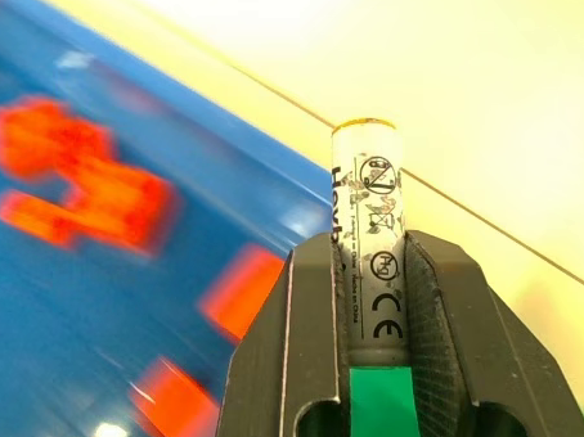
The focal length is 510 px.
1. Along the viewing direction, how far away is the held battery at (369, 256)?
90 millimeters.
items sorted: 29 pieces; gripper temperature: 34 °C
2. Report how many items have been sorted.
29 pieces have been sorted.
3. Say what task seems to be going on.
Picking up or sorting batteries
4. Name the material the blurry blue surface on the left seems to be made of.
Smooth, shiny plastic
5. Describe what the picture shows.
A dark gripper holds a white cylindrical battery upright, with a blue surface carrying blurry orange-red objects on the left and a pale yellow surface on the right.
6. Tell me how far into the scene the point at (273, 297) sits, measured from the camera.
74 millimeters.
